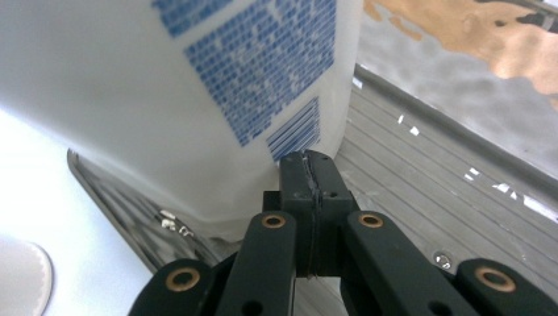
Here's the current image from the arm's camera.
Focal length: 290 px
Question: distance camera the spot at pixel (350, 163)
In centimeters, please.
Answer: 16.2 cm.

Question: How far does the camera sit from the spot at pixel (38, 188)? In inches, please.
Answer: 7.0 in.

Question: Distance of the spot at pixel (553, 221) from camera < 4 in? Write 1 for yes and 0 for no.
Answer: 0

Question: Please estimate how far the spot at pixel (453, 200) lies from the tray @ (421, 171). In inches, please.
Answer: 0.8 in.

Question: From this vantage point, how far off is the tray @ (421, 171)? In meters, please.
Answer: 0.156 m.

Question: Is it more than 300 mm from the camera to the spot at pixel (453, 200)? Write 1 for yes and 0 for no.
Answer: 0

